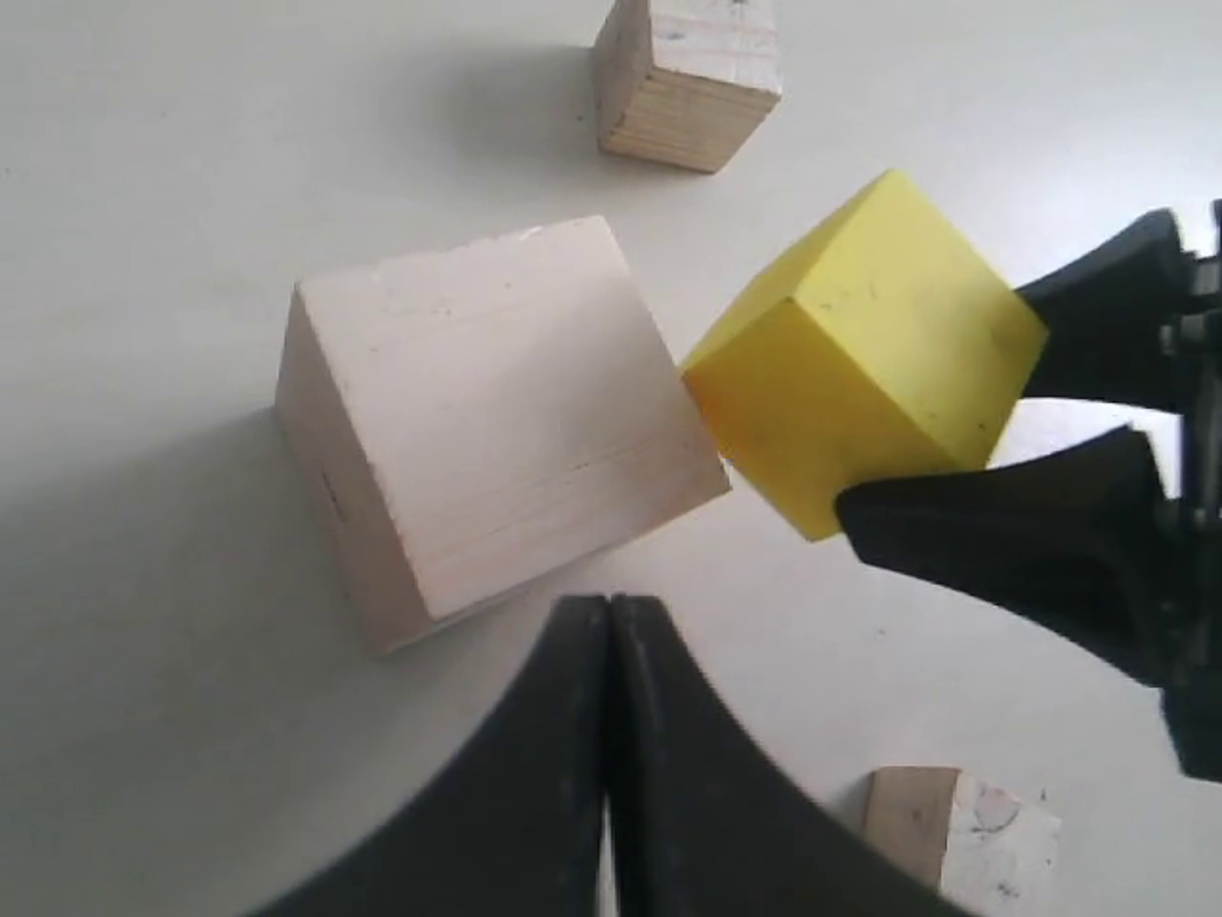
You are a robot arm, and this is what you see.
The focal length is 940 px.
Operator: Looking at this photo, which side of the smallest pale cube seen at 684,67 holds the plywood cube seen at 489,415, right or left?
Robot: Left.
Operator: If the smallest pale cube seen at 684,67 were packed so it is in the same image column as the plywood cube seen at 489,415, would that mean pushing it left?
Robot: Yes.
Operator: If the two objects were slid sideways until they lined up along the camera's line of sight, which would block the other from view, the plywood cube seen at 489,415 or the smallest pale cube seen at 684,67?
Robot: The plywood cube.
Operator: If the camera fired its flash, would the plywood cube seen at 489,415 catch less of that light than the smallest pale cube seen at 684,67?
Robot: No.
